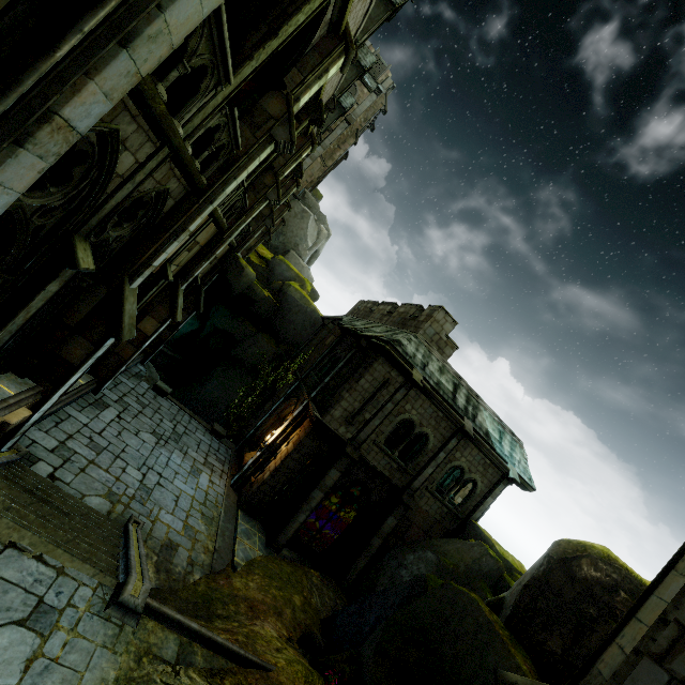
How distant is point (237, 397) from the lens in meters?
24.2

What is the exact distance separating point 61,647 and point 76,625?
35cm

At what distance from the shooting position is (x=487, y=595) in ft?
42.6

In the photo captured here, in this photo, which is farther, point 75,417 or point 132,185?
point 75,417

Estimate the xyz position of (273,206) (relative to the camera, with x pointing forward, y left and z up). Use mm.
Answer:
(20375, 4107, 8118)

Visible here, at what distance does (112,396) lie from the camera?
15.1m

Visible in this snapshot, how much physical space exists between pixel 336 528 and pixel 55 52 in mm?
23519

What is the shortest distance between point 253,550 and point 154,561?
428cm

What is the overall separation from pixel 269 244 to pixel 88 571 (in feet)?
103

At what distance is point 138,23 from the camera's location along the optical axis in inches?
125

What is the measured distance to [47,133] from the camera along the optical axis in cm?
323

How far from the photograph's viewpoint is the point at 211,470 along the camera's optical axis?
16375 mm

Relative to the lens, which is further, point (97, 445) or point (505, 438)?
point (505, 438)

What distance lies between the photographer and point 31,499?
7.42 metres

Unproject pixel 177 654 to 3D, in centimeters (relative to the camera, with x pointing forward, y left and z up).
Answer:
(611, 295, -557)

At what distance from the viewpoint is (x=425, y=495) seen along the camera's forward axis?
54.5ft

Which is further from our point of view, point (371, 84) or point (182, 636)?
point (371, 84)

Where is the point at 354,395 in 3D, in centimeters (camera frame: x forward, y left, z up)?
(1514, -54, -234)

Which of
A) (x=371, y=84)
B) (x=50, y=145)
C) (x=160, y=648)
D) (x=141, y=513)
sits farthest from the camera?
(x=371, y=84)

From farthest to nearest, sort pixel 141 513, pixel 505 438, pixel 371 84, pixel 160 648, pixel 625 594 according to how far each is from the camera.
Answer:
pixel 371 84 > pixel 505 438 > pixel 141 513 > pixel 625 594 > pixel 160 648

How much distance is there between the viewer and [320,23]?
8.01 metres

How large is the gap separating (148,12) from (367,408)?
13.9 meters

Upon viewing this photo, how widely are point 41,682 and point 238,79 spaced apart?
382 inches
